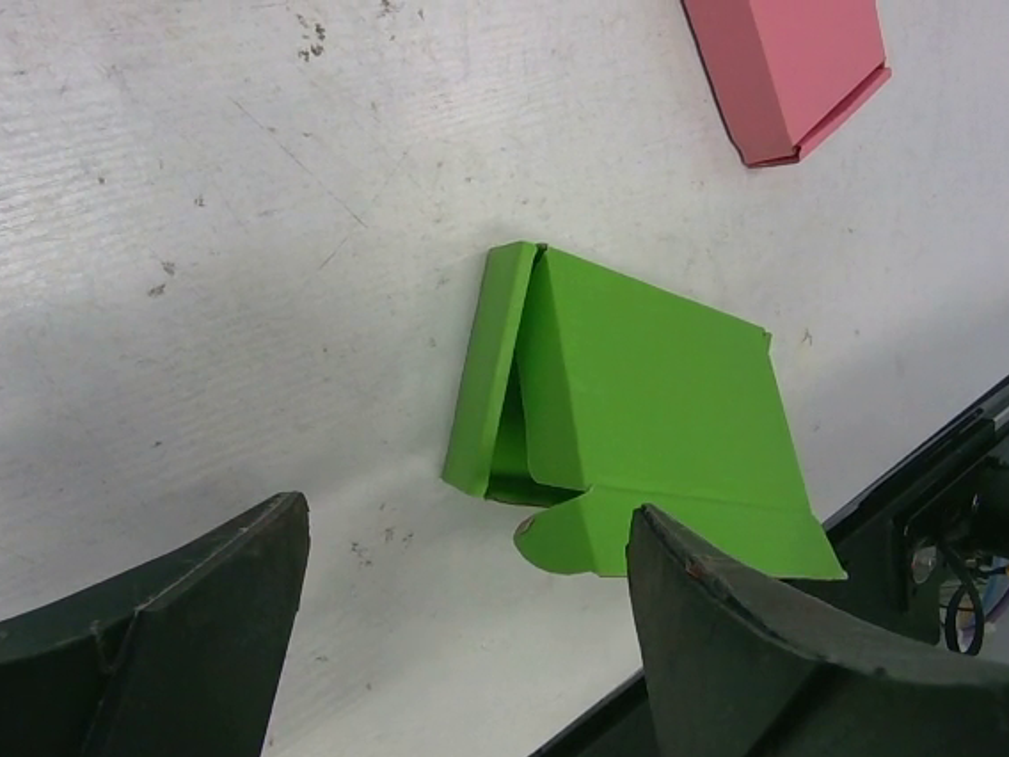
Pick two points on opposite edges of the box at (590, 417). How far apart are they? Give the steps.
Real size ≈ 12.8 cm
Endpoints: (458, 390), (798, 460)
Size in the image = √((798 - 458)² + (460 - 390)²) = 347 px
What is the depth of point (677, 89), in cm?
27.2
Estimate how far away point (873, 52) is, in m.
0.298
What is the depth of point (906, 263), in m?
0.387
